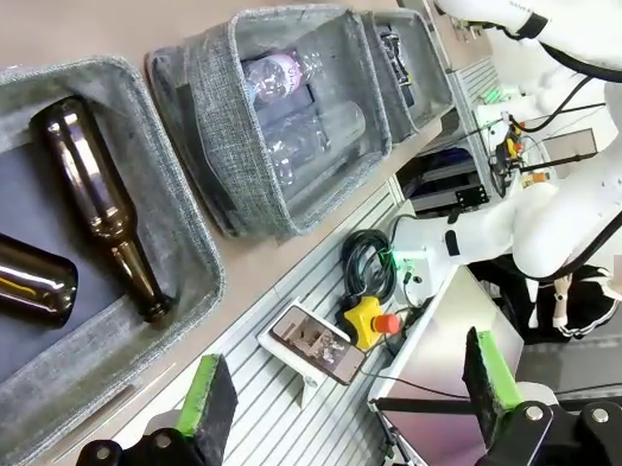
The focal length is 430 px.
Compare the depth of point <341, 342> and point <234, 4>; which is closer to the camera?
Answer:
point <234, 4>
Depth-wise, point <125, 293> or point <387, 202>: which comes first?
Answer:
point <125, 293>
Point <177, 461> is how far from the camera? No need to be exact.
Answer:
9 cm
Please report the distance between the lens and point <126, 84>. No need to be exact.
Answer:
31 cm
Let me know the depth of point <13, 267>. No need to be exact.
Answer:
23 cm
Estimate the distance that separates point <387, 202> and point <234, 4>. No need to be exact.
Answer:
63 cm
